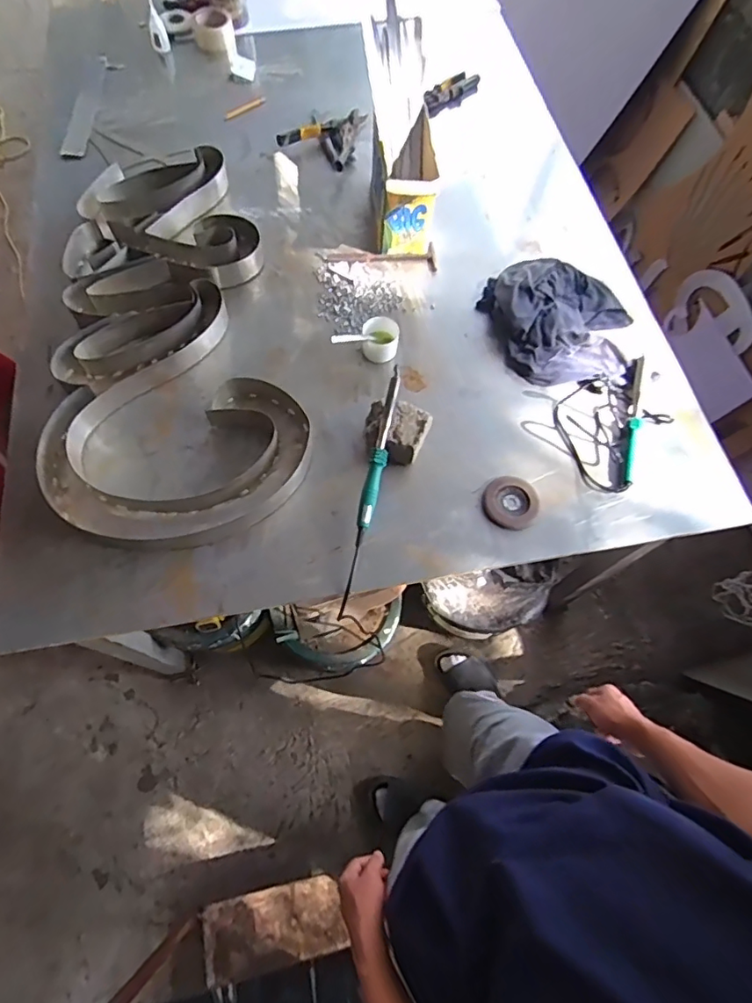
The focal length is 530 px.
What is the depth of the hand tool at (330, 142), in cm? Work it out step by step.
Edges: (276, 140), (357, 140)
True span across the line of sight ~ 19.0 cm
Span in pixels = 357 - 276 = 81 px
Depth = focal length * true span / span in pixels = 530 * 19.0 / 81 = 124.3 cm
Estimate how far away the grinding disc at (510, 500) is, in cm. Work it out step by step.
Edges: (480, 503), (539, 503)
True span across the line of sight ~ 9.7 cm
Span in pixels = 539 - 480 = 59 px
Depth = focal length * true span / span in pixels = 530 * 9.7 / 59 = 87.1 cm
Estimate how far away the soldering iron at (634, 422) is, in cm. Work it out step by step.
Edges: (638, 358), (629, 486)
True span across the line of sight ~ 22.7 cm
Span in pixels = sqrt((638 - 629)**2 + (486 - 358)**2) = 128 px
Depth = focal length * true span / span in pixels = 530 * 22.7 / 128 = 94.0 cm
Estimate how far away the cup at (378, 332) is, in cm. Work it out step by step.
Edges: (380, 316), (380, 364)
True span across the line of sight ~ 8.7 cm
Span in pixels = 364 - 316 = 48 px
Depth = focal length * true span / span in pixels = 530 * 8.7 / 48 = 96.1 cm
